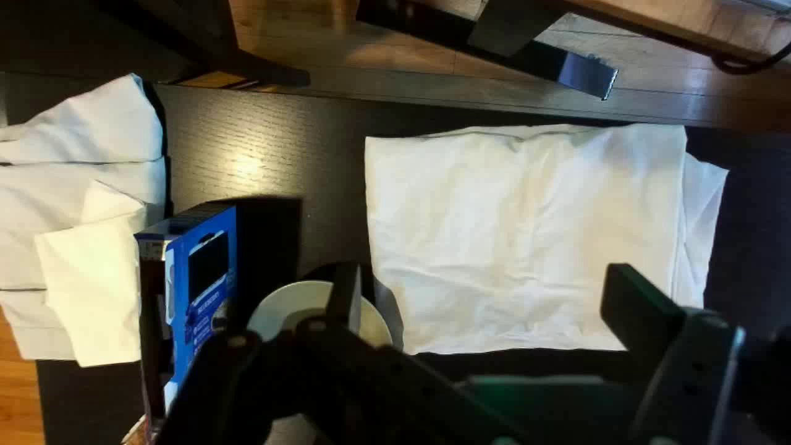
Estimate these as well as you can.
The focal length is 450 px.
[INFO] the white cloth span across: 24.8cm.
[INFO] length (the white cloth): 37.1cm.
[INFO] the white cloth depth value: 49.5cm.
